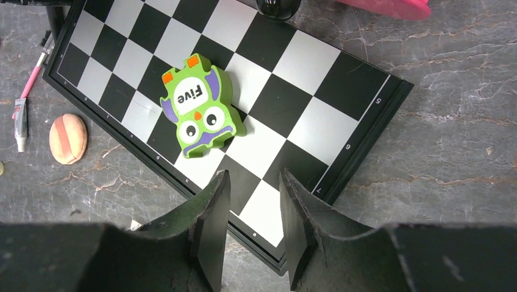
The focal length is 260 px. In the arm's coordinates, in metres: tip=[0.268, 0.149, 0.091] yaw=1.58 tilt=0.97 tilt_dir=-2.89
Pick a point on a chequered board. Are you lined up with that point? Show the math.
Chequered board: at (313, 94)
Going straight down, the gripper lands at: (276, 172)
Offset right in the image ≈ 0.028 m
Offset up in the image ≈ 0.055 m
Image right, in the arm's axes = (cos(yaw), sin(yaw)) = (cos(1.58), sin(1.58)) = (-0.009, 1.000)
Image up, in the arm's axes = (-sin(yaw), cos(yaw)) = (-1.000, -0.009)
Move = offset right × image right + offset up × image up = 0.028 × (-0.009, 1.000) + 0.055 × (-1.000, -0.009) = (-0.055, 0.028) m
Target = tip + move = (0.268, 0.149) + (-0.055, 0.028) = (0.213, 0.177) m
Length of the move = √((-0.055)² + 0.028²) = 0.062 m
Lined up (within 0.02 m)? 0.062 ≥ 0.02, so no
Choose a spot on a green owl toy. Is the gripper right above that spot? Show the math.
Green owl toy: at (198, 109)
Going straight down, the gripper lands at: (276, 172)
Offset right in the image ≈ -0.053 m
Offset up in the image ≈ 0.046 m
Image right, in the arm's axes = (cos(yaw), sin(yaw)) = (cos(1.58), sin(1.58)) = (-0.009, 1.000)
Image up, in the arm's axes = (-sin(yaw), cos(yaw)) = (-1.000, -0.009)
Move = offset right × image right + offset up × image up = -0.053 × (-0.009, 1.000) + 0.046 × (-1.000, -0.009) = (-0.046, -0.053) m
Target = tip + move = (0.268, 0.149) + (-0.046, -0.053) = (0.222, 0.096) m
Length of the move = √((-0.046)² + (-0.053)²) = 0.070 m
Lined up (within 0.02 m)? 0.070 ≥ 0.02, so no
